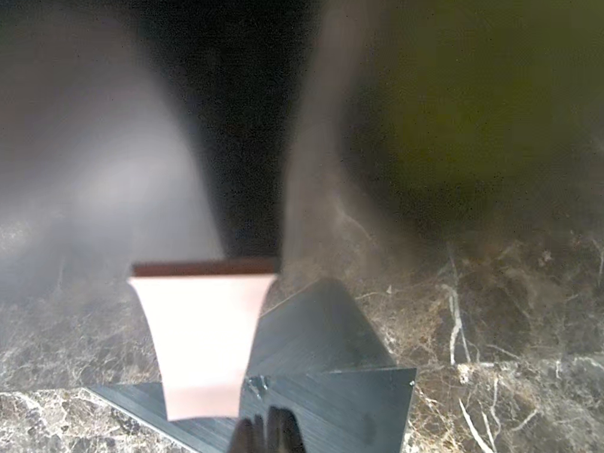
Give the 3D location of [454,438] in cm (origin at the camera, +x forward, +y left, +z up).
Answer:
(36.4, -12.4, -16.5)

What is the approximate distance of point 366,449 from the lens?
32.5cm

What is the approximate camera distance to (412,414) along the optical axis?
1.181 ft

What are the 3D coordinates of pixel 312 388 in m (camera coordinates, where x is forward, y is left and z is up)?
(0.329, -0.006, -0.120)

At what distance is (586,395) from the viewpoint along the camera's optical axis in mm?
425

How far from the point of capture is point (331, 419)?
325 mm

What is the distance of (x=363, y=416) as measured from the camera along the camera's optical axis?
1.095 feet

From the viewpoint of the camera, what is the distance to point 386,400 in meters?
0.345

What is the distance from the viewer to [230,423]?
29.9 centimetres

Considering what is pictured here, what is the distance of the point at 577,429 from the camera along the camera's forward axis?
408 millimetres

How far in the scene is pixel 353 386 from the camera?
34.1 centimetres
